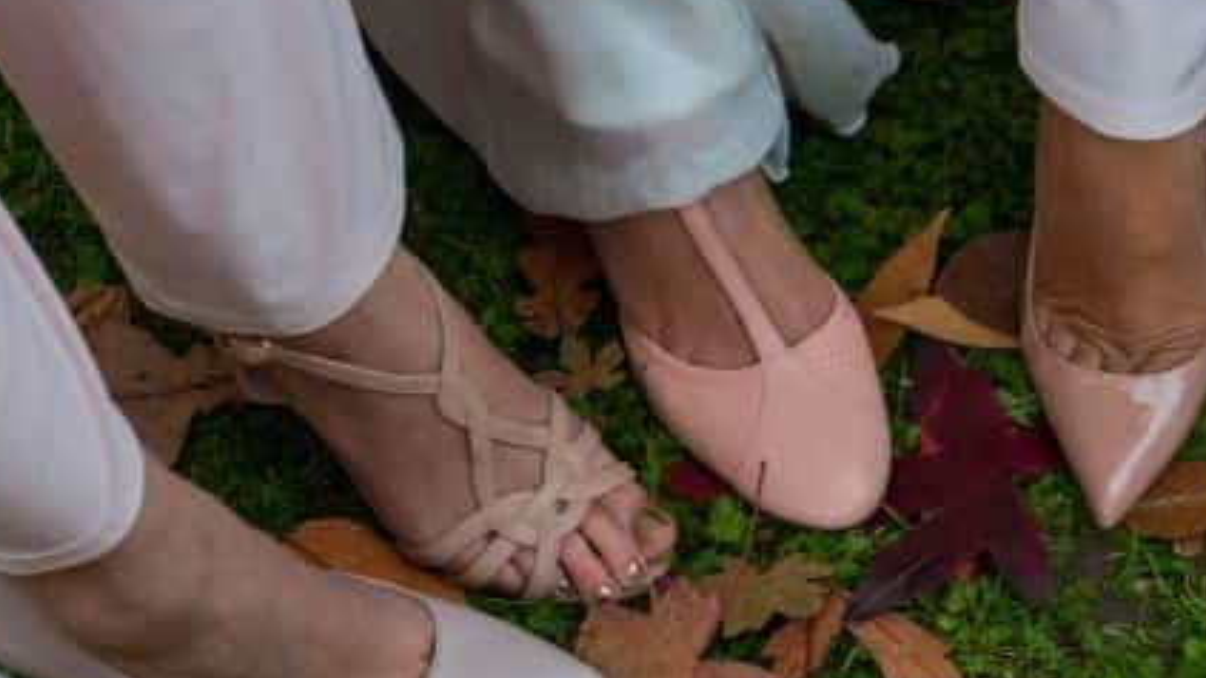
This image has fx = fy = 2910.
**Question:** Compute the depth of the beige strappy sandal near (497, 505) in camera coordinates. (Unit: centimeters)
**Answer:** About 117.1 cm from the camera.

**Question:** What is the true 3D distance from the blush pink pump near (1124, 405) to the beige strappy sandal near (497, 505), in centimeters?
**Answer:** Close to 25.3 cm.

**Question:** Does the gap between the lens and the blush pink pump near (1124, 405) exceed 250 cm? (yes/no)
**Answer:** no

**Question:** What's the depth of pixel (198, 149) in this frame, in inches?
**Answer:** Maybe 37.8 in.

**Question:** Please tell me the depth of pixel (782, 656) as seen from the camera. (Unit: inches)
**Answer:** The camera is 46.0 in from pixel (782, 656).

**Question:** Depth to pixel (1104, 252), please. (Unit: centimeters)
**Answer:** 112.3 cm, roughly.

